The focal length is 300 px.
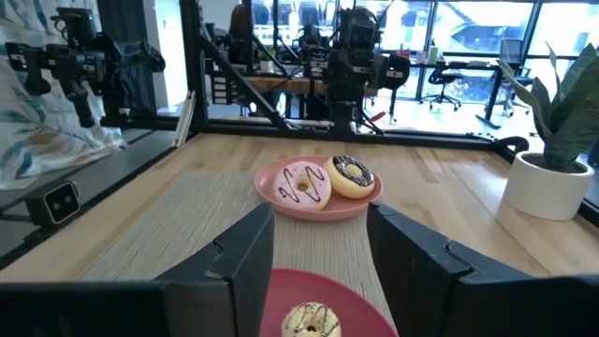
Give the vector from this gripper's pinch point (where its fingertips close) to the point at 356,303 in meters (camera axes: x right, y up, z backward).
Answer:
(0.040, -0.099, -0.157)

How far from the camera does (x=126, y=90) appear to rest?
0.790m

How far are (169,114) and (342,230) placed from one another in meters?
0.617

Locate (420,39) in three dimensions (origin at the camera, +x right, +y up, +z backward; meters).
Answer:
(1.633, 1.732, -4.049)

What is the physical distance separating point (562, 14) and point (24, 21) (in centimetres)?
526.0

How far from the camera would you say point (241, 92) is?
2.491 ft

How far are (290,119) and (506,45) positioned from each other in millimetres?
4215

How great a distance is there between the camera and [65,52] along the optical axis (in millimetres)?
601

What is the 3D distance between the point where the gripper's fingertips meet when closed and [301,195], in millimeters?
310

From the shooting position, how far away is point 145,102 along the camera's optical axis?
85.4cm

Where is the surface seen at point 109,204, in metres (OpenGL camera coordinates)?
(-0.284, -0.053, -0.453)

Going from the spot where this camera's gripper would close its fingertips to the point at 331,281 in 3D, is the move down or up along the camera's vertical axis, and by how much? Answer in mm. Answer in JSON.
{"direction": "down", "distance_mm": 86}

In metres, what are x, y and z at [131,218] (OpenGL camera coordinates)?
(-0.232, -0.069, -0.421)

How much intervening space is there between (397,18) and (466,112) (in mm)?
1607

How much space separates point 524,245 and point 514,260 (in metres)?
0.044

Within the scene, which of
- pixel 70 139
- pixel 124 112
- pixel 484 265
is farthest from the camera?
pixel 70 139

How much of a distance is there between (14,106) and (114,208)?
9.324ft

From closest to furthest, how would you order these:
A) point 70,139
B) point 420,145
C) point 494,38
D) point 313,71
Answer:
point 313,71 < point 420,145 < point 70,139 < point 494,38

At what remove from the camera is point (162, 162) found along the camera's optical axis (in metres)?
0.602

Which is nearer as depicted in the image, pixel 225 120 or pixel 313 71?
pixel 313 71

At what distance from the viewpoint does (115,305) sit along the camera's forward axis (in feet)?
0.109

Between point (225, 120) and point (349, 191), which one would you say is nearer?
point (349, 191)

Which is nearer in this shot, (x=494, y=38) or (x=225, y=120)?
(x=225, y=120)

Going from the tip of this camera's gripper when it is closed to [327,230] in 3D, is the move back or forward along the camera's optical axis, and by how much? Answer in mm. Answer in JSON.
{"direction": "forward", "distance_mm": 298}

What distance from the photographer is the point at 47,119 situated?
8.587 feet

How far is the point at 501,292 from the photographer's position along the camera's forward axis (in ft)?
0.162

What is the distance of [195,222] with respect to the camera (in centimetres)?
41.5
